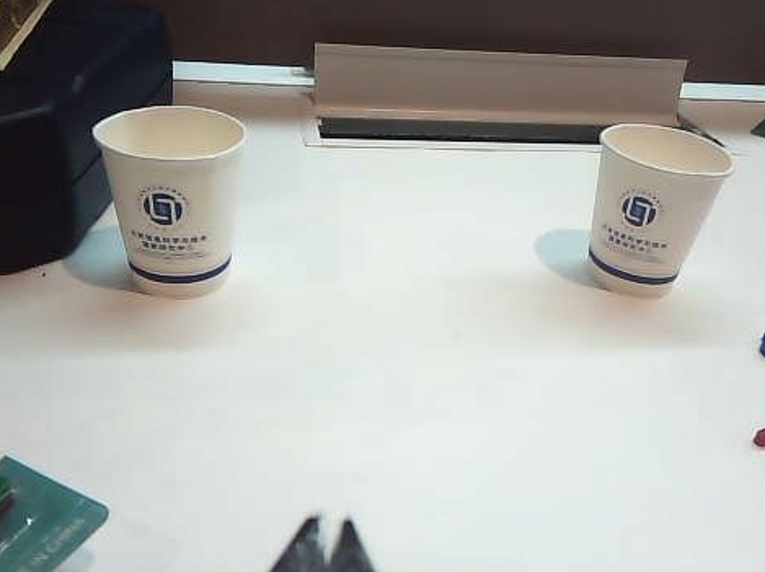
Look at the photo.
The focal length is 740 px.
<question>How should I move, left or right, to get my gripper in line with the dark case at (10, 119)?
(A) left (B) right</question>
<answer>(A) left</answer>
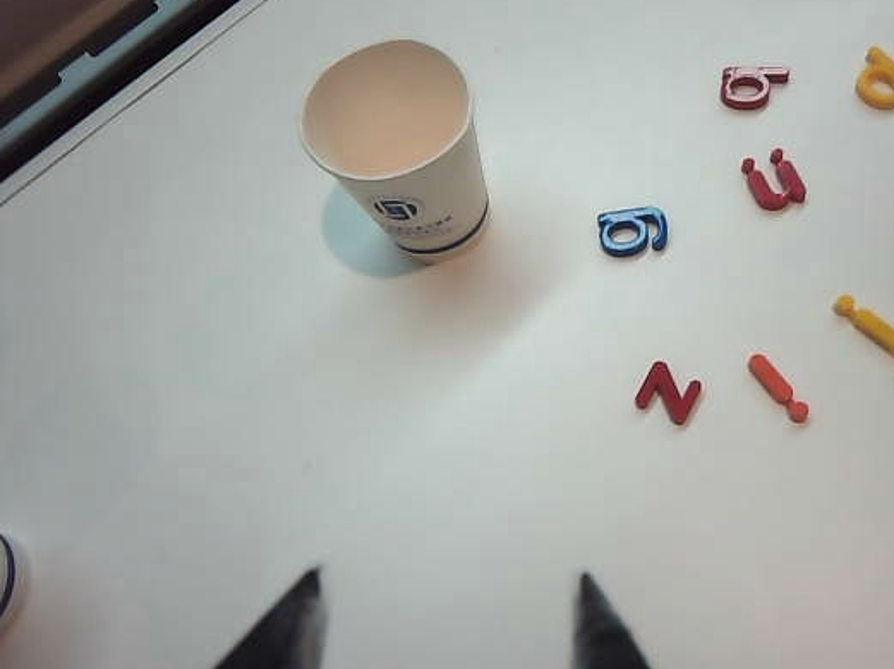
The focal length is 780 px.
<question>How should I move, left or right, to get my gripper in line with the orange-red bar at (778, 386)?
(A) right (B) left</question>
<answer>(A) right</answer>
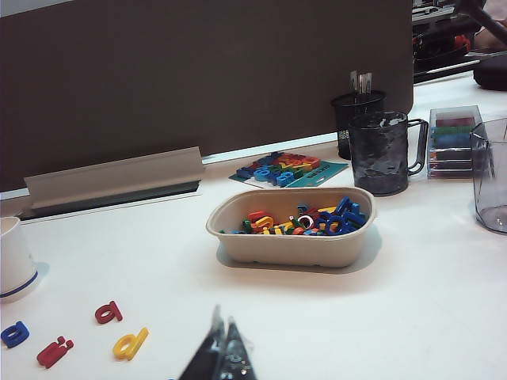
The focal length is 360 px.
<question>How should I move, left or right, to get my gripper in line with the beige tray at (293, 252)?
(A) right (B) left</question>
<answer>(A) right</answer>
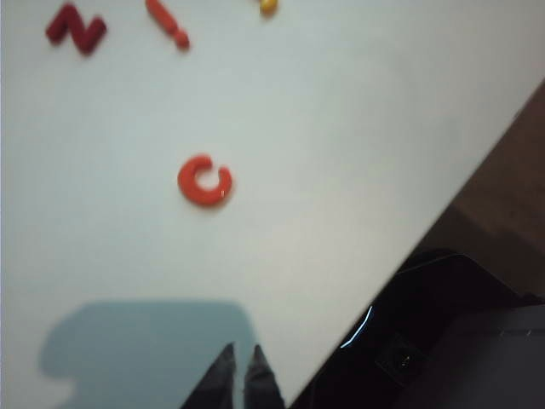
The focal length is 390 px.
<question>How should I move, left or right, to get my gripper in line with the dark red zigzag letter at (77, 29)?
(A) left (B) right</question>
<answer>(A) left</answer>
